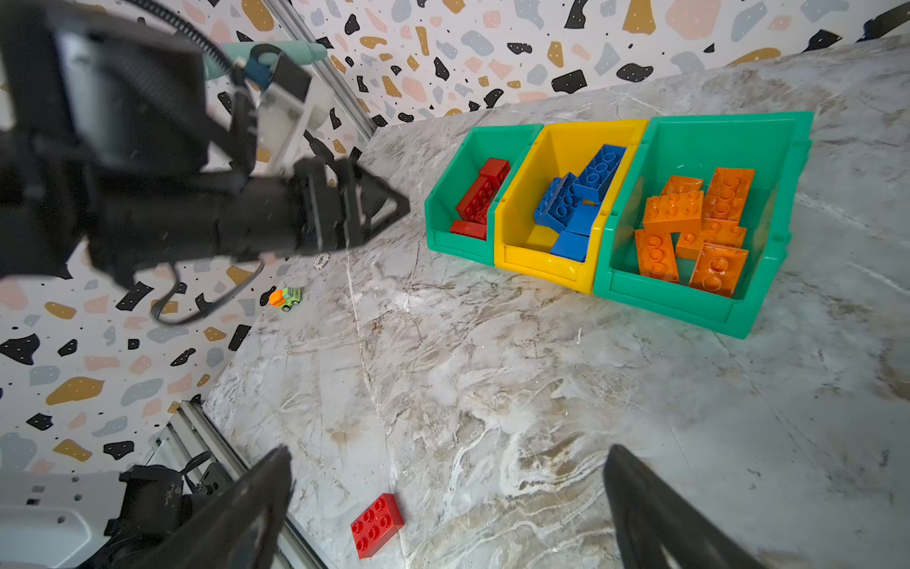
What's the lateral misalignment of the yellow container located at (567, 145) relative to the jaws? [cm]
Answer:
right by 15
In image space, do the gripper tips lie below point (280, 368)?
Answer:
yes
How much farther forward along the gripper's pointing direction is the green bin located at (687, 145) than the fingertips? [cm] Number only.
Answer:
29
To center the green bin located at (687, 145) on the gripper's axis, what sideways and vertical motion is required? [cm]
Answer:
right by 24, up by 6
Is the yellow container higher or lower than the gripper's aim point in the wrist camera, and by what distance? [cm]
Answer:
up by 5
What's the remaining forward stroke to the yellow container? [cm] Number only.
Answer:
38
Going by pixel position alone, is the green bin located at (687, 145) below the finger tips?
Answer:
no
